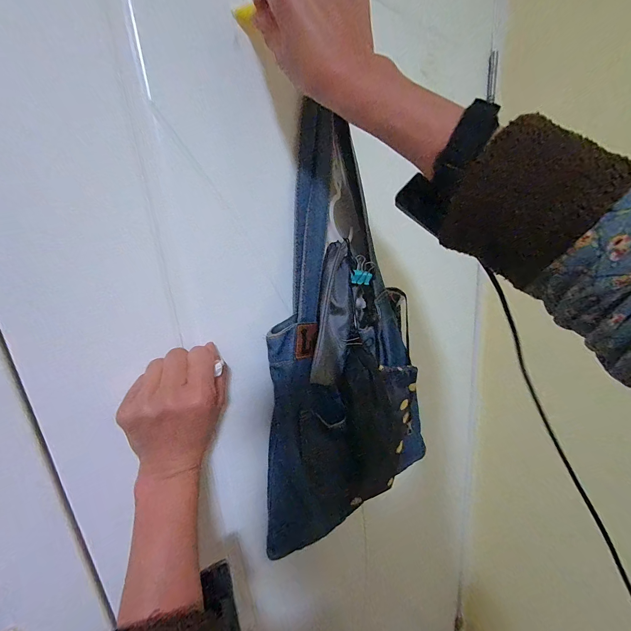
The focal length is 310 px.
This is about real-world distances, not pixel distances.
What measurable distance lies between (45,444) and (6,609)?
0.470 ft

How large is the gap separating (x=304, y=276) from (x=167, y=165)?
170 mm

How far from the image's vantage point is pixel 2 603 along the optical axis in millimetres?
254

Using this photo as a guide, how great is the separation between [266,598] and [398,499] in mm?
574

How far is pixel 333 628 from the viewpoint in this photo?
1.06 metres

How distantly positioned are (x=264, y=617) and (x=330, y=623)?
10.27 inches

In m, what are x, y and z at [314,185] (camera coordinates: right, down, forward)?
(-0.002, -0.148, 0.350)

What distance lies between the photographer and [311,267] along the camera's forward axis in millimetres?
358

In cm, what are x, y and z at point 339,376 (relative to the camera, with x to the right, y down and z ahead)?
(3.2, 8.0, 40.4)

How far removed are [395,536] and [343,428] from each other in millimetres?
1074

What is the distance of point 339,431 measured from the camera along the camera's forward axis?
16.58 inches

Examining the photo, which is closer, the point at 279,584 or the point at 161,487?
the point at 161,487

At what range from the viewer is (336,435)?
0.42m

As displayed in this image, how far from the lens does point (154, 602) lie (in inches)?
8.76

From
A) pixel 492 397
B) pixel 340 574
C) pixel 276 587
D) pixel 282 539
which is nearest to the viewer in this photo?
pixel 282 539

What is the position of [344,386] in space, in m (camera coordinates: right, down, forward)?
(0.039, 0.095, 0.411)

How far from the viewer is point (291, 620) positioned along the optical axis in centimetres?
101.7

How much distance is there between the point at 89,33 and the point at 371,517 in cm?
148.9

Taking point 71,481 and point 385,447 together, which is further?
point 385,447

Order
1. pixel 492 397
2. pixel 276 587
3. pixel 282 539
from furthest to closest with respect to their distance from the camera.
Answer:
pixel 276 587 → pixel 492 397 → pixel 282 539

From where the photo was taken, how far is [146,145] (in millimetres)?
263

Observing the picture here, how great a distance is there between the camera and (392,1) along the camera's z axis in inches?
17.08
